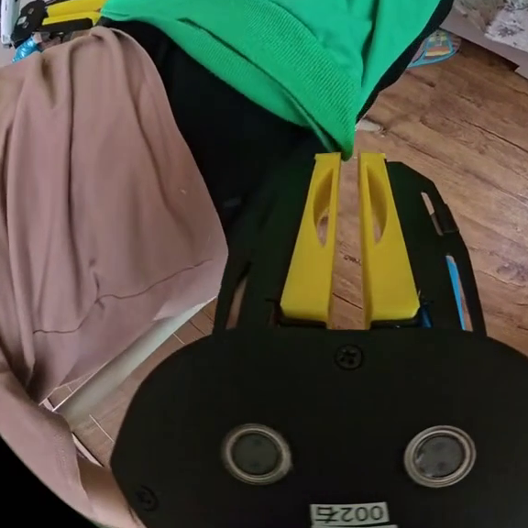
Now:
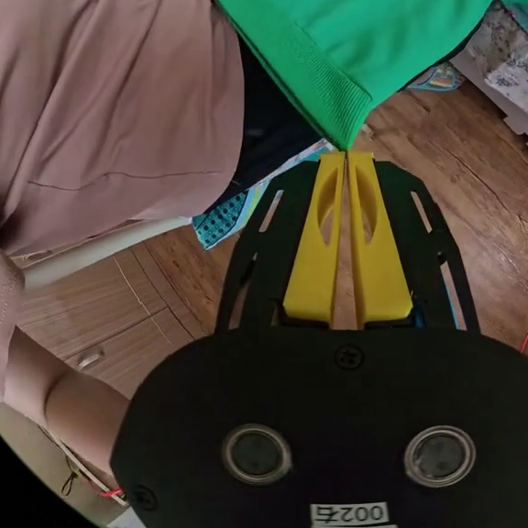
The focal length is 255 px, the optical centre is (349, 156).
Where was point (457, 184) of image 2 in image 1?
[487, 155]
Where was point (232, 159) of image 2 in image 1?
[217, 239]
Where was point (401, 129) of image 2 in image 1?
[411, 114]
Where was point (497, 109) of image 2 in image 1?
[505, 61]
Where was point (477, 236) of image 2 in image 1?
[523, 203]
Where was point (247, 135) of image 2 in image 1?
[223, 208]
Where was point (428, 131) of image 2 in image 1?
[440, 107]
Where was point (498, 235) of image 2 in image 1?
out of view
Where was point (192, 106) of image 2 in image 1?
[144, 204]
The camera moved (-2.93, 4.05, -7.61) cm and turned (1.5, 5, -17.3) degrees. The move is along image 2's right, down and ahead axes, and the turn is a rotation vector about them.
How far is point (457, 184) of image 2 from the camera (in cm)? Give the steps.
Match in image 1: (487, 155)
Lens distortion: too large to triangulate
Depth: about 92.0 cm
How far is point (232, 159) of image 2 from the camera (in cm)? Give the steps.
Match in image 1: (217, 239)
Lens distortion: too large to triangulate
Depth: about 28.7 cm
